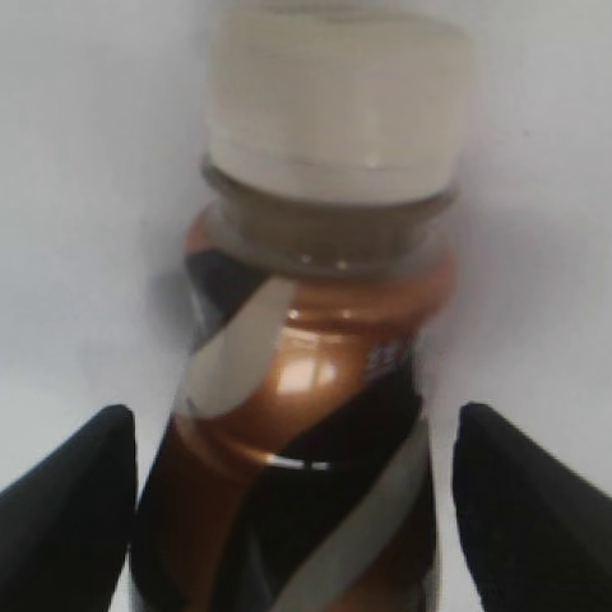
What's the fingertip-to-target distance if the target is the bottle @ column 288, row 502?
3.7 centimeters
